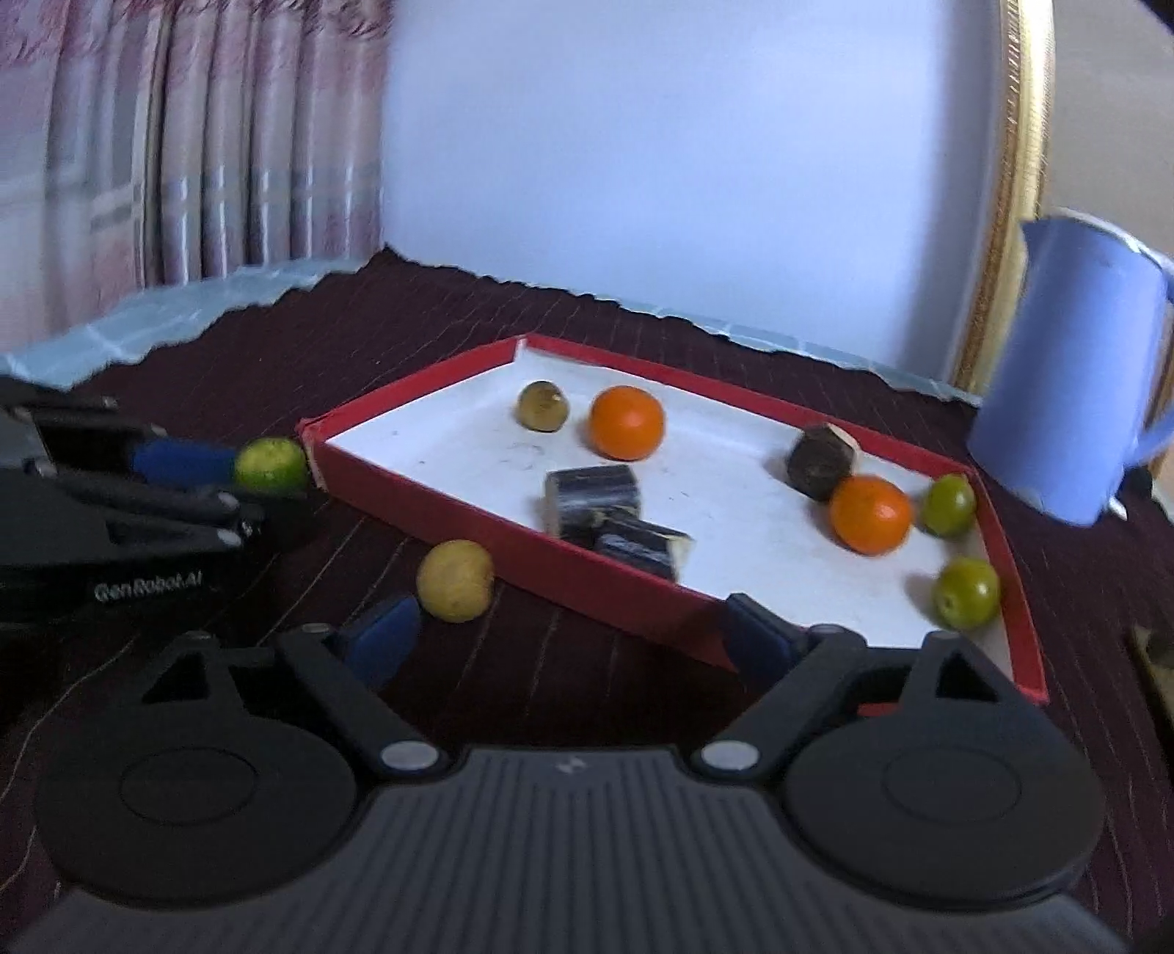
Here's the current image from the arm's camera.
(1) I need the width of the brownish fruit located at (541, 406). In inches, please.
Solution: 1.2
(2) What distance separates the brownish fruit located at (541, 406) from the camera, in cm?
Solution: 30.9
